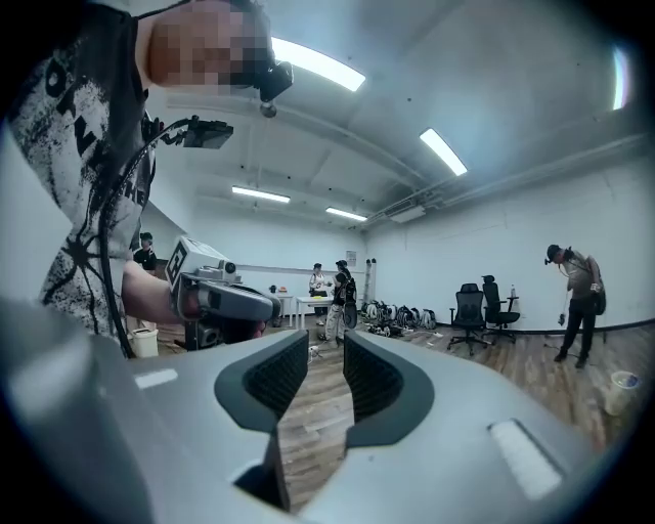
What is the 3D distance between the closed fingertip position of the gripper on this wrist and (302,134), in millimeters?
3106

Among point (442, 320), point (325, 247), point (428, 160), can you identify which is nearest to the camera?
point (428, 160)

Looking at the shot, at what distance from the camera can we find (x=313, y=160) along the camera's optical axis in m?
2.888

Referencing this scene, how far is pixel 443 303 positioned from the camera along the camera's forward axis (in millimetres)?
3152

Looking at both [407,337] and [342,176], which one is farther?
[342,176]

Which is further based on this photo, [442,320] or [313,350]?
[442,320]

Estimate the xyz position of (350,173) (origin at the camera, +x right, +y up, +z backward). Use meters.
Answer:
(0.510, 1.912, -3.274)

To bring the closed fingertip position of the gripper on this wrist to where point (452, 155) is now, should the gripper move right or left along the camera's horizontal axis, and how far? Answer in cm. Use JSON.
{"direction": "right", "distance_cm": 180.7}

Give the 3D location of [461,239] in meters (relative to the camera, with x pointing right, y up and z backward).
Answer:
(3.110, 0.389, -2.947)

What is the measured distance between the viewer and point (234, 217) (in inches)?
156.48

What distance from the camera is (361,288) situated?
18.744 ft

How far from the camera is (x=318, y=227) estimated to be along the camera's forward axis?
203.86 inches

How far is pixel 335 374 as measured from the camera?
1615mm

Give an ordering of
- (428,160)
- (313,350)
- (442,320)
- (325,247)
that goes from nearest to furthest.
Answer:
1. (313,350)
2. (428,160)
3. (442,320)
4. (325,247)

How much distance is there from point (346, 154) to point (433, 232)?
2.955 metres

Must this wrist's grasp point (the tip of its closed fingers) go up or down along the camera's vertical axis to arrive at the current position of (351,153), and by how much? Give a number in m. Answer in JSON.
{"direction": "up", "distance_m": 1.940}

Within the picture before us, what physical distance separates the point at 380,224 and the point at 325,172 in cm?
305.7

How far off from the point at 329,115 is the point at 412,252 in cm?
392.7

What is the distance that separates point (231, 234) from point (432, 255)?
5482mm

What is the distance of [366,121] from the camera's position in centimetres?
201.4

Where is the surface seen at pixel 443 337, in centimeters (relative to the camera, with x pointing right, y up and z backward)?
(229.7, -160.9, -244.1)

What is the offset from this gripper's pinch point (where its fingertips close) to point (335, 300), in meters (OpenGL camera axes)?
(0.133, -0.755, -2.668)

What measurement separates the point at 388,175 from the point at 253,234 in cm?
392.7

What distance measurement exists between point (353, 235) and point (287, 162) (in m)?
3.664

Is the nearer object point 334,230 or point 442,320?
point 442,320

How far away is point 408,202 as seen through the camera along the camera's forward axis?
3.483 m

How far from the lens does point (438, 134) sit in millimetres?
1372
